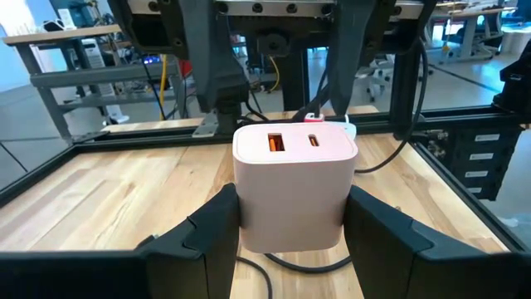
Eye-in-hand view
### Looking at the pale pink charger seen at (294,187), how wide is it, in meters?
0.040

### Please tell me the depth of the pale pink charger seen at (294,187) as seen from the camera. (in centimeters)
9.2

